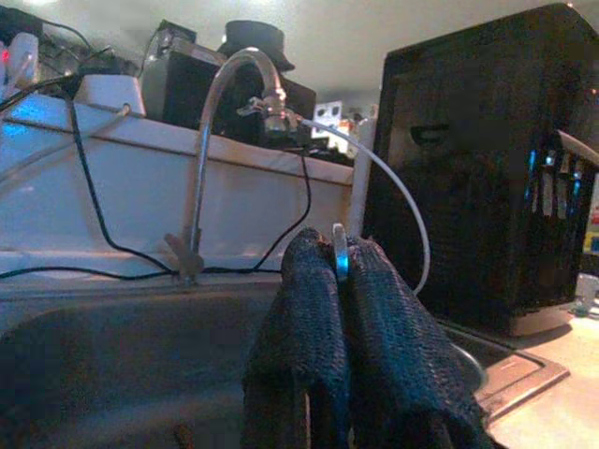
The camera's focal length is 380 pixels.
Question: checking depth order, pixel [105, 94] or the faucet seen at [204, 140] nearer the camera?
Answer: Pixel [105, 94] is in front.

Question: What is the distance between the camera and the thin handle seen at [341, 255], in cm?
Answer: The depth is 8.3 centimeters.

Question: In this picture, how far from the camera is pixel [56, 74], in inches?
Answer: 20.1 inches from the camera.

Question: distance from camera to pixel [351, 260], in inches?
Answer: Pixel [351, 260] sits about 3.3 inches away.

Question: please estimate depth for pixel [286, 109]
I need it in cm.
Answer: About 44.6 centimeters.

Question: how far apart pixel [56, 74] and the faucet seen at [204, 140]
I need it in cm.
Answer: It comes to 21.2 centimeters.

